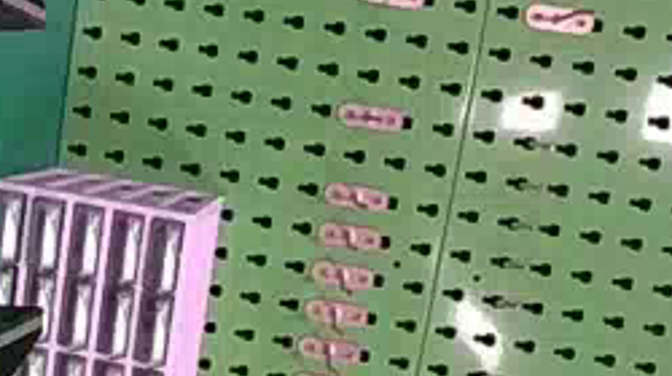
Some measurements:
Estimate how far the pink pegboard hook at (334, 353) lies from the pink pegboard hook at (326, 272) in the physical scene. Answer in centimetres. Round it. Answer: 11
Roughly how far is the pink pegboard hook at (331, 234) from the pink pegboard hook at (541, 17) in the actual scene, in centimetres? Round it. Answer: 36
